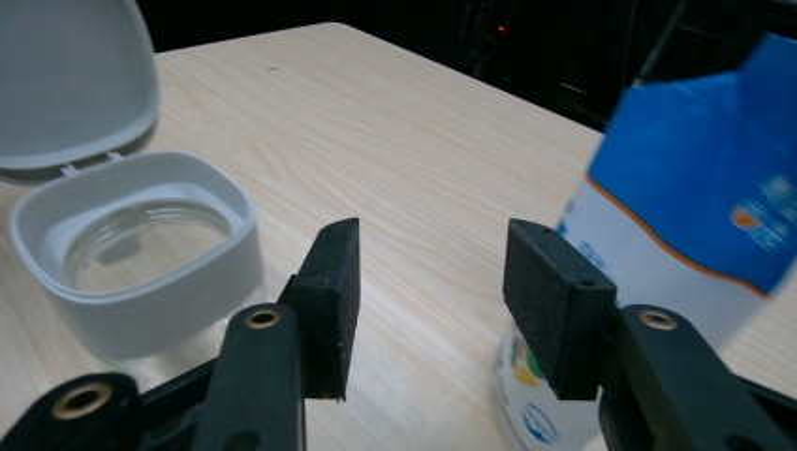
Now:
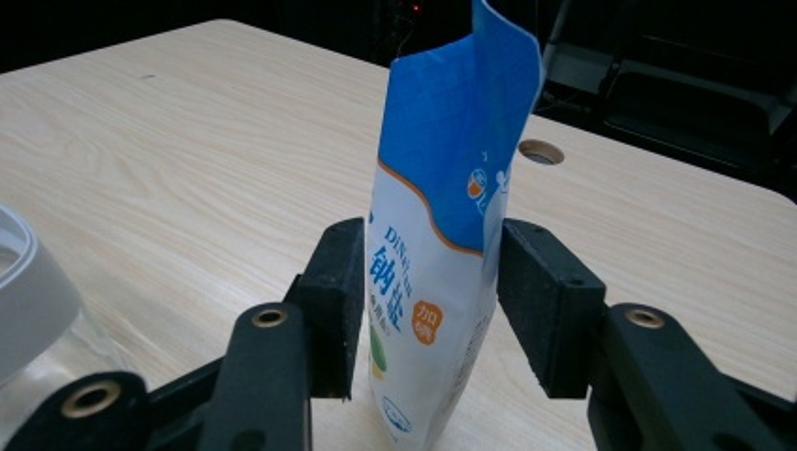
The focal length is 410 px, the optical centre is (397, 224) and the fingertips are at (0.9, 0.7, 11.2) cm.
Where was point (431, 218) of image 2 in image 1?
[656, 243]
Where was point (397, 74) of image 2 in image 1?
[633, 102]
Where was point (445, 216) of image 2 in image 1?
[691, 241]
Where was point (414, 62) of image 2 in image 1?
[657, 92]
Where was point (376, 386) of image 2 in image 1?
[519, 392]
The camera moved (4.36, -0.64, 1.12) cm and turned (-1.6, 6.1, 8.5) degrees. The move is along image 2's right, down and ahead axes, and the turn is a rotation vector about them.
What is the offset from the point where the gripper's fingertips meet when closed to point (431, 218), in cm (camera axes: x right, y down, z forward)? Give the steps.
Match in image 1: (656, 243)
Lens distortion: small
Corrected for the turn = (656, 243) rotated by (1.6, -6.1, -8.5) degrees = (598, 198)
Shift in x = 598 - 431 = 167 px
Pixels from centre = 598 - 397 = 201 px
Depth = (focal length * move right - pixels from centre * move ahead) / shift = (410 * 4.36 - 201 * 1.12) / 167 = (1787.6 - 225.12) / 167 = 1562.48 / 167 = 9.4 cm
Right of the camera = (x - centre x) * depth / focal length = (431 - 397) * 9.4 / 410 = 0.8 cm
Down from the camera = (y - centre y) * depth / focal length = (218 - 224) * 9.4 / 410 = -0.1 cm
From the fingertips = (right, down, depth) - fingertips = (0.8, -0.1, 9.4) - (0.9, 0.7, 11.2) = (-0.1, -0.8, -1.8) cm
Between the fingers? maybe
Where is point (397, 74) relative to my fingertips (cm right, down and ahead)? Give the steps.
Match in image 1: (633, 102)
Lens distortion: small
Corrected for the turn = (633, 102) rotated by (1.6, -6.1, -8.5) degrees = (560, 67)
Shift in x = 560 - 397 = 163 px
Pixels from centre = 560 - 397 = 163 px
Depth = (focal length * move right - pixels from centre * move ahead) / shift = (410 * 4.36 - 163 * 1.12) / 163 = (1787.6 - 182.56) / 163 = 1605.04 / 163 = 9.8 cm
Right of the camera = (x - centre x) * depth / focal length = (397 - 397) * 9.8 / 410 = 0.0 cm
Down from the camera = (y - centre y) * depth / focal length = (74 - 224) * 9.8 / 410 = -3.6 cm
From the fingertips = (right, down, depth) - fingertips = (0.0, -3.6, 9.8) - (0.9, 0.7, 11.2) = (-0.9, -4.3, -1.4) cm
Between the fingers? no
